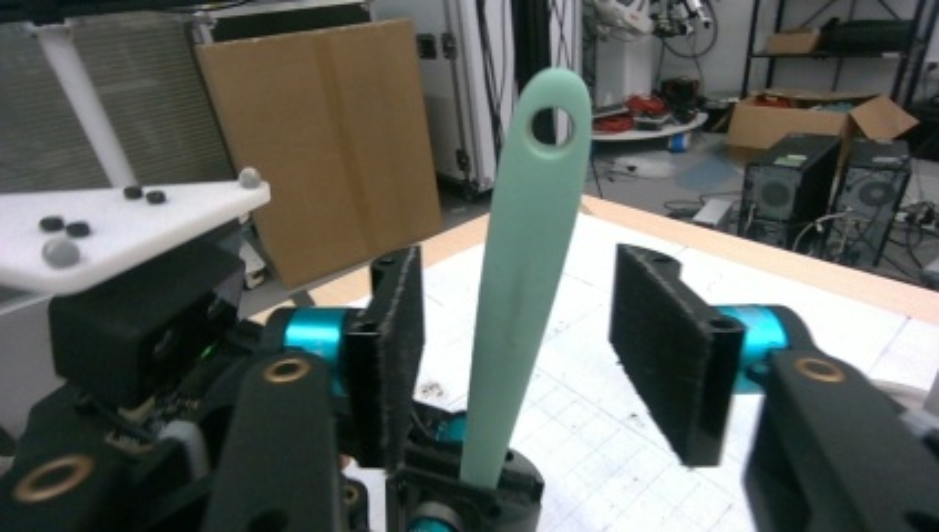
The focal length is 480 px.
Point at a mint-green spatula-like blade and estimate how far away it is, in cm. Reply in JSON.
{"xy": [539, 182], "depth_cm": 8.2}
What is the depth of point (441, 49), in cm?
211.4
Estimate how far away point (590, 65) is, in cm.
304.8
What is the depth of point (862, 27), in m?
2.43
